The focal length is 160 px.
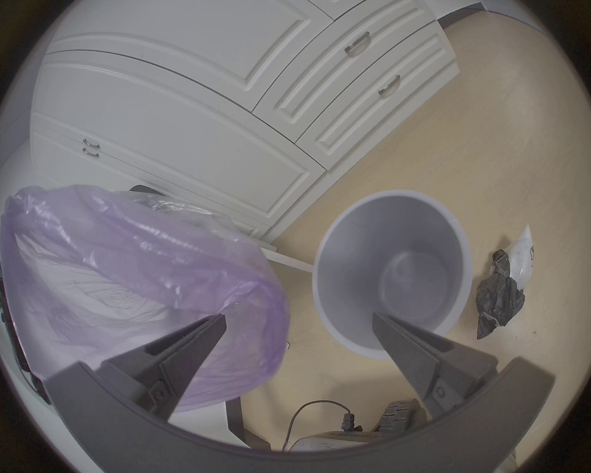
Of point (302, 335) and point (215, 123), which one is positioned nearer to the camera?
point (215, 123)

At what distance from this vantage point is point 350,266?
0.32 m

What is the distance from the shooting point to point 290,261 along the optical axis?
49.5 centimetres

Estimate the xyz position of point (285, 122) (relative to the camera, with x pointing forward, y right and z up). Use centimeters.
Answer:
(46.1, -3.3, 38.0)

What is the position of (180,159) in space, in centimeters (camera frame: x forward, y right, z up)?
(48.3, -43.6, 29.1)

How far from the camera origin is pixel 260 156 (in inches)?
21.38

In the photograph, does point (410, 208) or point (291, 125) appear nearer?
point (410, 208)

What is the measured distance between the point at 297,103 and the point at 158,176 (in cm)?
60.7

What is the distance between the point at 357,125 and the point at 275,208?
1.613 ft

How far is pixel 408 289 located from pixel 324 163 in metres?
0.53

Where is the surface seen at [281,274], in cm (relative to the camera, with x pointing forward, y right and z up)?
(77.3, -7.1, -18.1)

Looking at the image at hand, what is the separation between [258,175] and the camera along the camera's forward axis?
1.977 feet

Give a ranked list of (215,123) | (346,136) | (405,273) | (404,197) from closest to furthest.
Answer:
(404,197) < (405,273) < (215,123) < (346,136)

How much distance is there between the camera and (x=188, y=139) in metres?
0.44

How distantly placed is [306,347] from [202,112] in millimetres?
867

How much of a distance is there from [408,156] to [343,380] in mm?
728

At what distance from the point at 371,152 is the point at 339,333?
0.66 m

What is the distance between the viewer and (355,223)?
275 millimetres

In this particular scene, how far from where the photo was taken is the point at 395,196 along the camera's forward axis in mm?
204

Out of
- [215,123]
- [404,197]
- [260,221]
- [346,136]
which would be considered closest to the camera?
[404,197]

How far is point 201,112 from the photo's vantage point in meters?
0.38

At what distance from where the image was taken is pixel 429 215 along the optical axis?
0.18 metres
